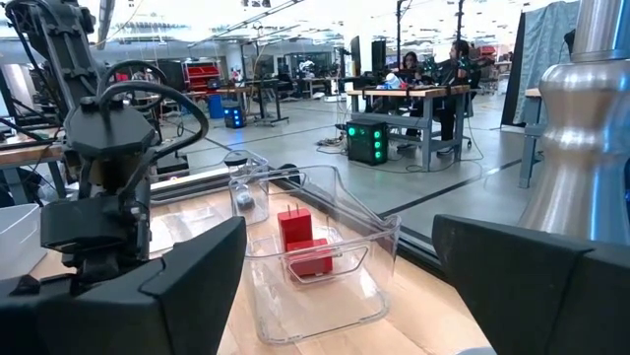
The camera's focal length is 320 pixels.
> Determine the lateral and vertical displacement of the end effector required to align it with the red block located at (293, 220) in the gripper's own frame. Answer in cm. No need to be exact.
left: 4cm and down: 17cm
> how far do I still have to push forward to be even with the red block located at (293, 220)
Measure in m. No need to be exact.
0.32m
